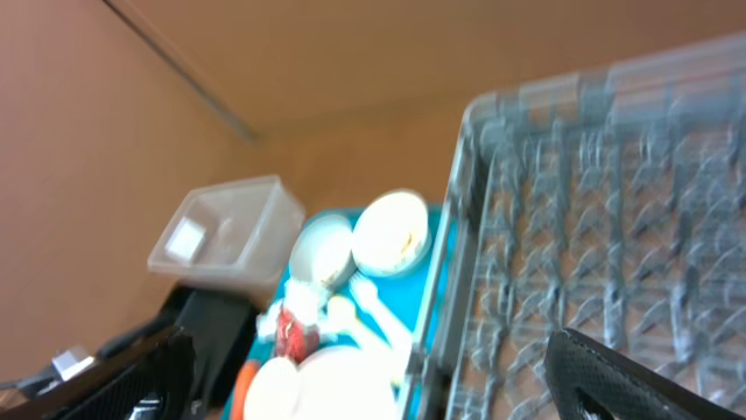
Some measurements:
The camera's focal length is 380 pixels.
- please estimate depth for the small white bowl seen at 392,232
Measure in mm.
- ~560 mm
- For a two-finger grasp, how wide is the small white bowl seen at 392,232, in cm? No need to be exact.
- ~11 cm
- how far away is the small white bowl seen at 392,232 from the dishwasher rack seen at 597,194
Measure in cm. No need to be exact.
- ~27 cm
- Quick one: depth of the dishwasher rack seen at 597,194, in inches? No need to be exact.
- ~17 in
